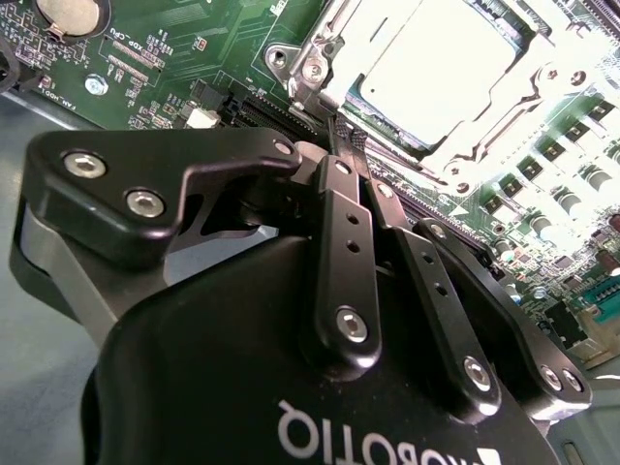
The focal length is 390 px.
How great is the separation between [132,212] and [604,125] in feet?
0.544

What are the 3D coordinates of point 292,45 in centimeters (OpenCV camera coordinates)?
(-0.6, -6.5, 13.4)

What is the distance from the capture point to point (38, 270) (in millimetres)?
82

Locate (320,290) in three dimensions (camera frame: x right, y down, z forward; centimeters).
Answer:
(0.2, 1.2, 7.6)

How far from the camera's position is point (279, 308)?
0.251 feet

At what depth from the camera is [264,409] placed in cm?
5.9

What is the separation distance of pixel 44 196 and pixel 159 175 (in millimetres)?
22

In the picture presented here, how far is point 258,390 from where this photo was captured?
0.061m

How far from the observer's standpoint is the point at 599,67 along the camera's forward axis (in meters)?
0.137

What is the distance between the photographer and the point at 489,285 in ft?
0.375

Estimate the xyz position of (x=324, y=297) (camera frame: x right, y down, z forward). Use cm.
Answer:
(0.3, 1.3, 7.4)

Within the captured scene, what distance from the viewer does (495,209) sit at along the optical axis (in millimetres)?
167

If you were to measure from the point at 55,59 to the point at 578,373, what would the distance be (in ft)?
0.638

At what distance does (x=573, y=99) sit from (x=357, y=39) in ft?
0.284

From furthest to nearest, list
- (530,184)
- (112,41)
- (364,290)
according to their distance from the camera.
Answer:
(530,184)
(112,41)
(364,290)

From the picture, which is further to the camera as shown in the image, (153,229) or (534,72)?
(534,72)

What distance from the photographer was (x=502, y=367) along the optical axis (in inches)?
3.82

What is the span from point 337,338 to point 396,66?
102 millimetres

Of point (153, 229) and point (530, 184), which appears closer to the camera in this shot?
point (153, 229)

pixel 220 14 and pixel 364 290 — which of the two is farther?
pixel 220 14

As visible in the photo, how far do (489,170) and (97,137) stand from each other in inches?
5.76

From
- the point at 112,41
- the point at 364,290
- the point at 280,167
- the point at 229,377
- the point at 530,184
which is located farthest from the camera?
the point at 530,184

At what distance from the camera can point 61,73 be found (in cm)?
14.2
